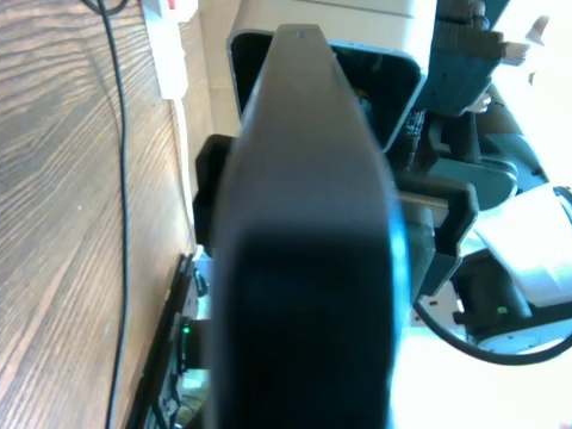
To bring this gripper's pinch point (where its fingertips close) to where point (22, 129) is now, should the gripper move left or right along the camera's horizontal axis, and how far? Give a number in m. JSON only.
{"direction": "left", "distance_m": 0.160}

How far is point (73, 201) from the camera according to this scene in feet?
0.96

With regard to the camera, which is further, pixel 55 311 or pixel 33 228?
pixel 55 311

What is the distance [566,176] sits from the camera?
3.373 feet

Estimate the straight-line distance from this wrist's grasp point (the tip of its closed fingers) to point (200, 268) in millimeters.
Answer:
534

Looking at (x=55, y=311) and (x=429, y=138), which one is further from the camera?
(x=55, y=311)

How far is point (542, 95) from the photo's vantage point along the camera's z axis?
900 mm

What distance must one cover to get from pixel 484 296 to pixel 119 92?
1.342 ft

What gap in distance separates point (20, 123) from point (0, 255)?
8.3cm

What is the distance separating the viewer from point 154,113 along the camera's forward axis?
480 mm

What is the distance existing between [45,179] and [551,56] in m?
1.00

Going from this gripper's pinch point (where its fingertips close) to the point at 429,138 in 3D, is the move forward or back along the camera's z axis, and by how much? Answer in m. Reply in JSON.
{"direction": "forward", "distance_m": 0.101}

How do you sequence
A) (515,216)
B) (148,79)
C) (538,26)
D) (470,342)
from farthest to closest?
(538,26)
(148,79)
(470,342)
(515,216)

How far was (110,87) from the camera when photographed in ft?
1.18

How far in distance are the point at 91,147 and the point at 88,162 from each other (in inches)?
0.58

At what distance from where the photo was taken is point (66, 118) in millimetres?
284

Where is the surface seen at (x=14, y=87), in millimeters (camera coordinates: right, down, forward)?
(-166, -78, 228)

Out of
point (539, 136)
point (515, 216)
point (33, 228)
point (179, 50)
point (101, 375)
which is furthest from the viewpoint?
point (539, 136)

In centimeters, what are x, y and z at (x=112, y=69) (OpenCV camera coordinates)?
(-16.8, -14.0, 36.7)

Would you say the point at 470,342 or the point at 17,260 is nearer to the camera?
the point at 17,260

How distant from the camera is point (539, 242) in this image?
292 mm

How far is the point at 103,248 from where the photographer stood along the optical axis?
0.34 metres

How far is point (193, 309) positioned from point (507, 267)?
40.5cm

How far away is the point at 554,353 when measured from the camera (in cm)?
31.9

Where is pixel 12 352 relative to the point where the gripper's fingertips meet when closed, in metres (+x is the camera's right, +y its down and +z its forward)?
(-0.158, 0.048, 0.126)

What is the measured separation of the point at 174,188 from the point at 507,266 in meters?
0.43

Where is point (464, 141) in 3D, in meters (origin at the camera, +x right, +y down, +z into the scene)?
(0.088, -0.036, 0.196)
